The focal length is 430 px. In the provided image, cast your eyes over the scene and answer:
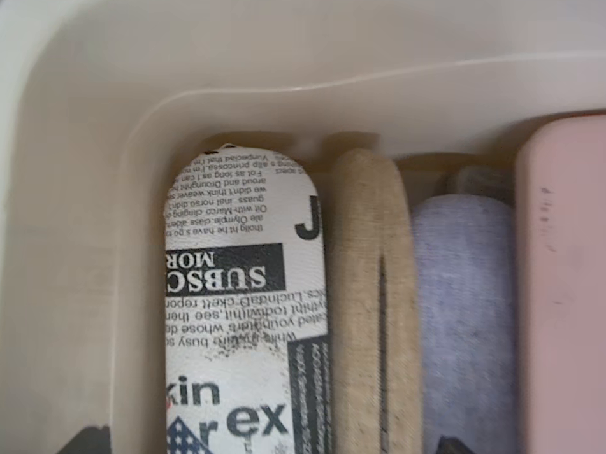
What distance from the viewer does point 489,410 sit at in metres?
0.190

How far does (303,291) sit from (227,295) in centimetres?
2.7

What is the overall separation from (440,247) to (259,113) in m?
0.101

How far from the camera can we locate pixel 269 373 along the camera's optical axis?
15.2cm

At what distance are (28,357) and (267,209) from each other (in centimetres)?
8.5

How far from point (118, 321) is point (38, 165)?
0.059 metres

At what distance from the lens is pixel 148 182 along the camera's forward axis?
153 millimetres

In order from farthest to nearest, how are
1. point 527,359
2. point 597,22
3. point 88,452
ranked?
point 527,359 → point 597,22 → point 88,452

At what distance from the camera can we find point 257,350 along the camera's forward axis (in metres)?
0.152

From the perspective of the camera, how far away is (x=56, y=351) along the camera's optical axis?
107mm

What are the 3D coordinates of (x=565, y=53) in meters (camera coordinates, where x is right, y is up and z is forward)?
(0.078, 0.049, 0.130)

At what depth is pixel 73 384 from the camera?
114mm

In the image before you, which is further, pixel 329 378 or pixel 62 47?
pixel 329 378

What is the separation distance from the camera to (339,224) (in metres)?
0.166

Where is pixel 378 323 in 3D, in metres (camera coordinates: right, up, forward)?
(0.027, -0.033, 0.161)

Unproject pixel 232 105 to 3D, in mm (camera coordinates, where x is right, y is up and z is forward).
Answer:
(-26, 41, 150)

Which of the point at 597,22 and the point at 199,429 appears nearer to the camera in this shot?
the point at 597,22

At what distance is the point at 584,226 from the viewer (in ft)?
0.545

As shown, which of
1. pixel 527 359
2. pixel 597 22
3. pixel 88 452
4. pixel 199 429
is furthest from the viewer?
pixel 527 359

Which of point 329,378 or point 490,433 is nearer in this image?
point 329,378

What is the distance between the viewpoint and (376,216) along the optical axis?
163 mm

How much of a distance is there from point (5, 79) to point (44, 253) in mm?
38

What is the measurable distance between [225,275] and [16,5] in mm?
96
